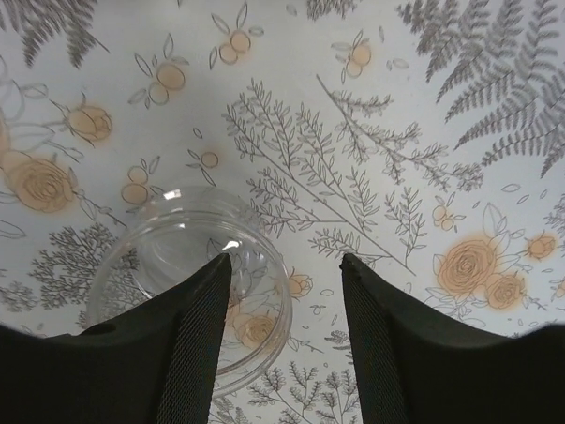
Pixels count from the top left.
| the spot at (549, 47) z distance from camera | 20.0 cm |
| the spot at (323, 311) z distance from camera | 23.3 cm |
| the spot at (38, 195) z distance from camera | 18.1 cm |
| the spot at (424, 103) z distance from camera | 19.9 cm |
| the spot at (558, 103) z distance from camera | 21.3 cm |
| the spot at (245, 256) z distance from camera | 21.0 cm |
| distance the spot at (38, 195) to the spot at (424, 103) | 20.5 cm |
